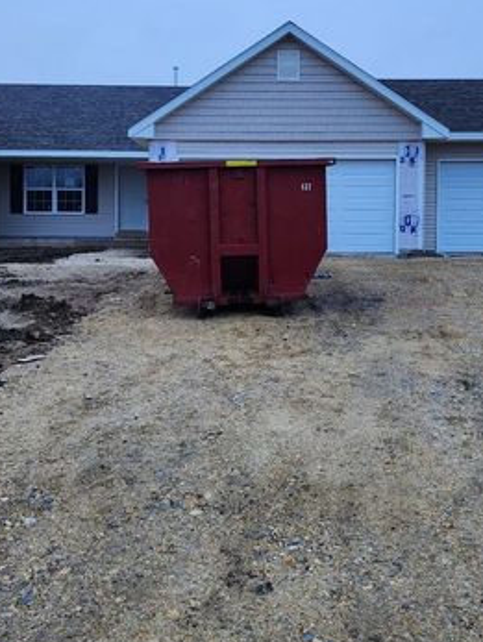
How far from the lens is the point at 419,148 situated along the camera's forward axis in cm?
1498

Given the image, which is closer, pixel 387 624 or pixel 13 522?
pixel 387 624

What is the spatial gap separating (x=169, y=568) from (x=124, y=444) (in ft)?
4.78

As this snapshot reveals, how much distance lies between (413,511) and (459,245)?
40.8 feet

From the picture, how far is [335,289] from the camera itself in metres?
10.5

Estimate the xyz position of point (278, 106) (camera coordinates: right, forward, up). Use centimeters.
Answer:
(74, 1483, 428)

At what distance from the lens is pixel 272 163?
8.59 meters

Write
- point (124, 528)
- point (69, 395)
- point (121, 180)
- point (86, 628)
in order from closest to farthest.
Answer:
point (86, 628) < point (124, 528) < point (69, 395) < point (121, 180)

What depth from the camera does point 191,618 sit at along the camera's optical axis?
11.6ft

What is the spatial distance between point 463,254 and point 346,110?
3.94 m

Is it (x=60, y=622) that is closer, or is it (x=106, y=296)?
(x=60, y=622)

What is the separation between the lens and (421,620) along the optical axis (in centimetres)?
355

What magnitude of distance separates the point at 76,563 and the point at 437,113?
14.4m

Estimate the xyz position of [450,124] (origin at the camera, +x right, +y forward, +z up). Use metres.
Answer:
(4.36, 15.56, 4.09)

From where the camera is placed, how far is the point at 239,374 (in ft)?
22.2

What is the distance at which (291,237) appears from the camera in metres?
8.82

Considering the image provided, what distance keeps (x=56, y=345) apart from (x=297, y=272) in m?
2.84

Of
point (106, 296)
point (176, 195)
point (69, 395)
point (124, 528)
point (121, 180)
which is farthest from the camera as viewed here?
point (121, 180)

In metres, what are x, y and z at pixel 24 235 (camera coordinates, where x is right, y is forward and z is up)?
(-5.95, 20.94, 2.37)

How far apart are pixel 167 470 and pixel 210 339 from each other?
3198 mm

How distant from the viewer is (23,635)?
346cm

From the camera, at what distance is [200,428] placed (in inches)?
218

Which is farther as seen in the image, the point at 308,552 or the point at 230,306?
the point at 230,306
